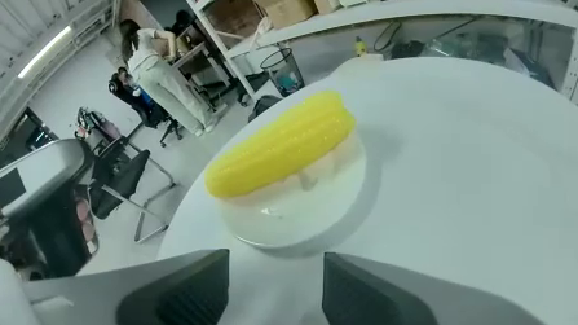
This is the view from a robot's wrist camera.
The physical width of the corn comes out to 47 mm.
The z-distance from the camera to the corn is 150 mm.
